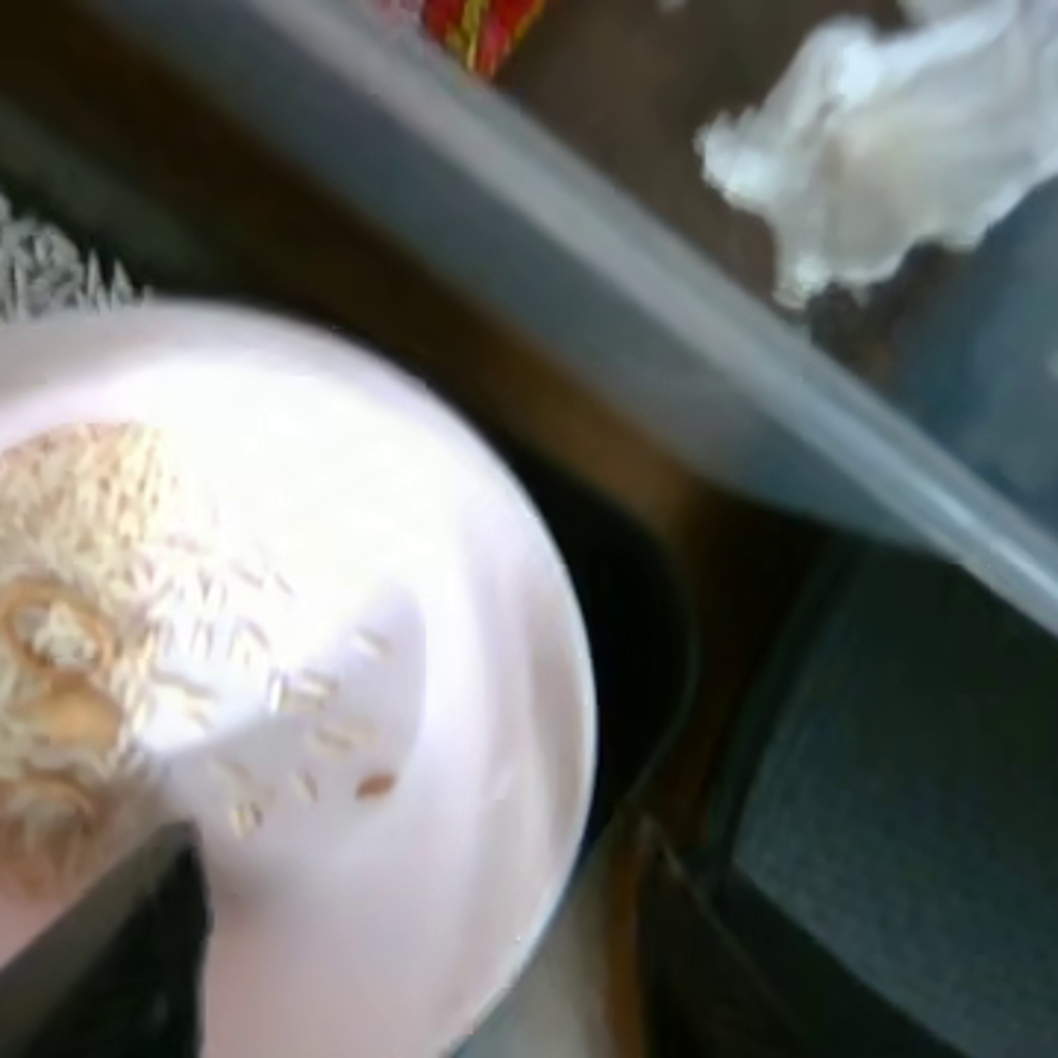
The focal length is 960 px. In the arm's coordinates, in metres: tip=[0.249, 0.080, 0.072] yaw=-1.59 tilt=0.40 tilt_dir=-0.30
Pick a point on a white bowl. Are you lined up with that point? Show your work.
White bowl: at (365, 768)
Where the gripper would land: (377, 706)
Gap right in the picture ≈ -0.002 m
Gap up in the picture ≈ -0.010 m
Picture right, in the arm's axes = (cos(yaw), sin(yaw)) = (cos(-1.59), sin(-1.59)) = (-0.019, -1.000)
Picture up, in the arm's axes = (-sin(yaw), cos(yaw)) = (1.000, -0.019)
Move = gap right × picture right + gap up × picture up = -0.002 × (-0.019, -1.000) + (-0.010) × (1.000, -0.019) = (-0.010, 0.002) m
Goal = tip + move = (0.249, 0.080) + (-0.010, 0.002) = (0.239, 0.082) m
Distance to move = √((-0.010)² + 0.002²) = 0.010 m
Lined up (within 0.02 m)? 0.010 < 0.02, so yes
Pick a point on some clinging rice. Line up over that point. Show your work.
Clinging rice: at (30, 677)
Where the gripper would land: (377, 706)
Gap right in the picture ≈ -0.056 m
Gap up in the picture ≈ 0.005 m
Picture right, in the arm's axes = (cos(yaw), sin(yaw)) = (cos(-1.59), sin(-1.59)) = (-0.019, -1.000)
Picture up, in the arm's axes = (-sin(yaw), cos(yaw)) = (1.000, -0.019)
Move = gap right × picture right + gap up × picture up = -0.056 × (-0.019, -1.000) + 0.005 × (1.000, -0.019) = (0.006, 0.056) m
Goal = tip + move = (0.249, 0.080) + (0.006, 0.056) = (0.255, 0.136) m
Distance to move = √(0.006² + 0.056²) = 0.056 m
Lined up to begin with (within 0.02 m)? 0.056 ≥ 0.02, so no
